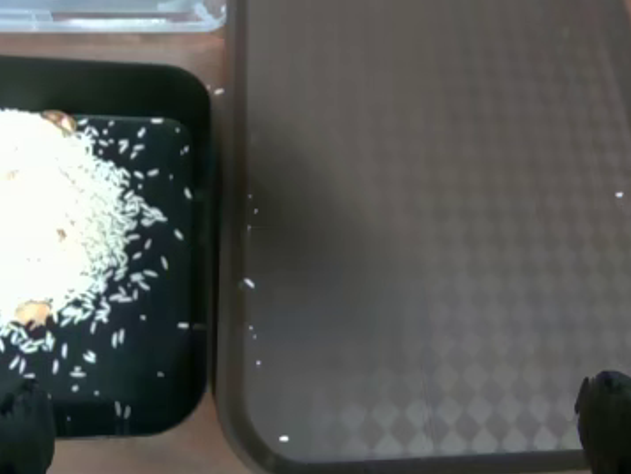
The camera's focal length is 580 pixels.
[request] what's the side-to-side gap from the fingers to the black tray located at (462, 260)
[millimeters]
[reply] 89mm right
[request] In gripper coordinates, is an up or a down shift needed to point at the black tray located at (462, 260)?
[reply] down
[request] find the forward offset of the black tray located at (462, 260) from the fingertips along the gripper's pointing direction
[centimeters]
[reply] 21.9cm
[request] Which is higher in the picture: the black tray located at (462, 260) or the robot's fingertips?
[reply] the black tray located at (462, 260)
